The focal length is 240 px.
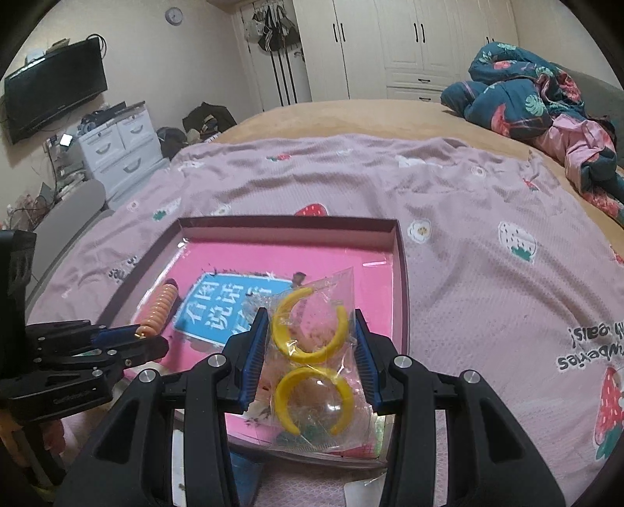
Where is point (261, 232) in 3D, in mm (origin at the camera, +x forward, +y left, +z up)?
(294, 60, 30)

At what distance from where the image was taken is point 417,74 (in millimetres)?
1673

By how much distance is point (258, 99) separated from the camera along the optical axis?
2755 millimetres

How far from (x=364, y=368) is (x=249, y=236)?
0.249 metres

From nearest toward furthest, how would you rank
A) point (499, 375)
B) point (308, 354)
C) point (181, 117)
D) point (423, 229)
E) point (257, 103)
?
point (308, 354) < point (499, 375) < point (423, 229) < point (181, 117) < point (257, 103)

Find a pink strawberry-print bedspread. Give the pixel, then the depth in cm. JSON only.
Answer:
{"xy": [488, 218], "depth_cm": 25.3}

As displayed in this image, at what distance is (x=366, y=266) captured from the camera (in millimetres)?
248

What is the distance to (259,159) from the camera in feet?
1.572

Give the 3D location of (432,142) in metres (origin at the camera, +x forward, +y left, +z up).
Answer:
(0.420, -0.262, 0.243)

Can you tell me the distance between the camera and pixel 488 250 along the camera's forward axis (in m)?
0.211

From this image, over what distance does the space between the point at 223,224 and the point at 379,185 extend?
22.4 centimetres

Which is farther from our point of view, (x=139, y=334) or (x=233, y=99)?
(x=233, y=99)

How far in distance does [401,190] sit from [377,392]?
31.1 centimetres

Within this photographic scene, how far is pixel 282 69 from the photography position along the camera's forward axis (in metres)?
2.380

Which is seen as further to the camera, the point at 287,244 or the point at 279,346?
the point at 287,244

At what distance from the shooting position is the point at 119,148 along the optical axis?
3.115ft

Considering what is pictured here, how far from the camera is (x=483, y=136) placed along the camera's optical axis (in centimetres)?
61.4

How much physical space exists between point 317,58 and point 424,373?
8.859ft
